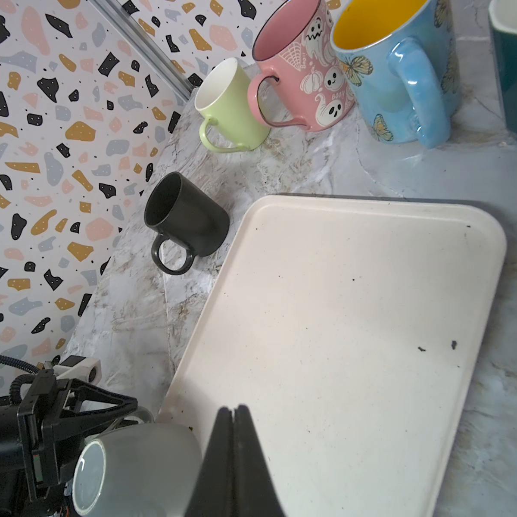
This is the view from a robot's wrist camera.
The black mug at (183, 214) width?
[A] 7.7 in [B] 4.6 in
B
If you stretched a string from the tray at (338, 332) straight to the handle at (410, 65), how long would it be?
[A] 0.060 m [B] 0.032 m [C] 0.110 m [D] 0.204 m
D
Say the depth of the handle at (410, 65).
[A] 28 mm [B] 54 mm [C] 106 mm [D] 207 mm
D
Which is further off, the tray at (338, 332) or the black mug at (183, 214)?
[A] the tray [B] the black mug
B
